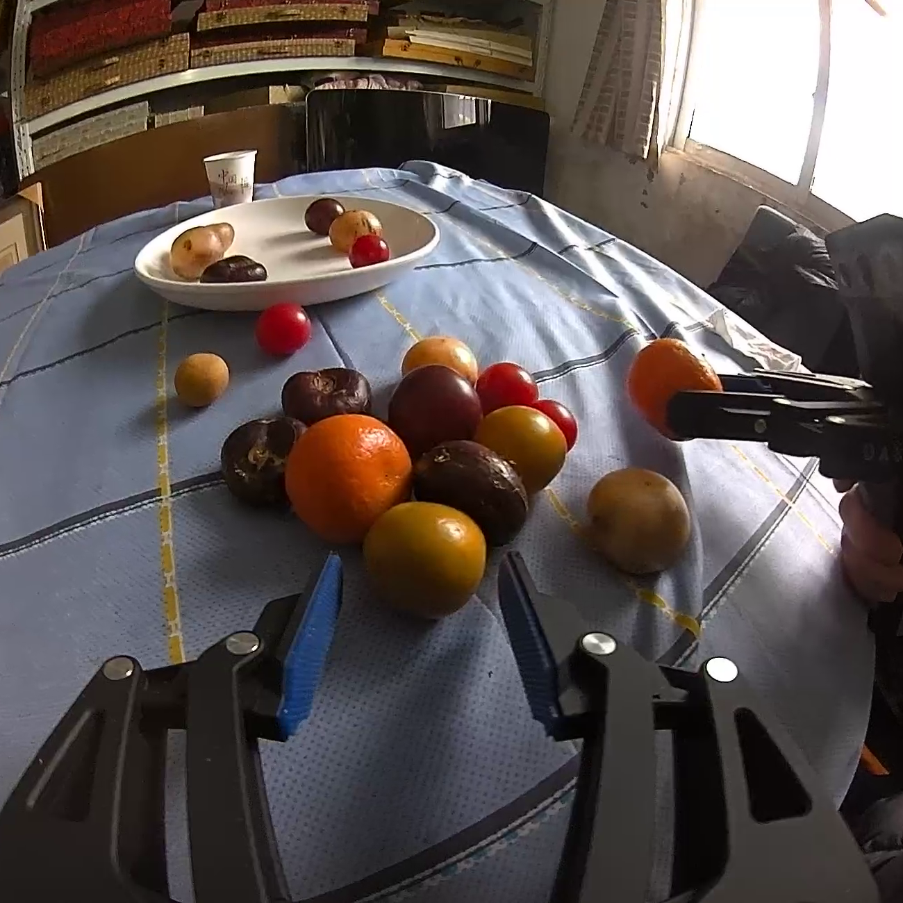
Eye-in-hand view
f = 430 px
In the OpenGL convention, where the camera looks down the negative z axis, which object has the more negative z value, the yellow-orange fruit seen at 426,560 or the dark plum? the dark plum
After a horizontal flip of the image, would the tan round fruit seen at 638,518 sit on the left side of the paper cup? yes
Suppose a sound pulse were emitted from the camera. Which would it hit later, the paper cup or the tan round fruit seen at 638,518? the paper cup
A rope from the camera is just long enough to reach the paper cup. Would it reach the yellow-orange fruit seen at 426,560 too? yes
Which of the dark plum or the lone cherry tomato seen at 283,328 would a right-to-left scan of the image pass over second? the lone cherry tomato
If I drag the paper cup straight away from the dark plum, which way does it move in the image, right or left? left
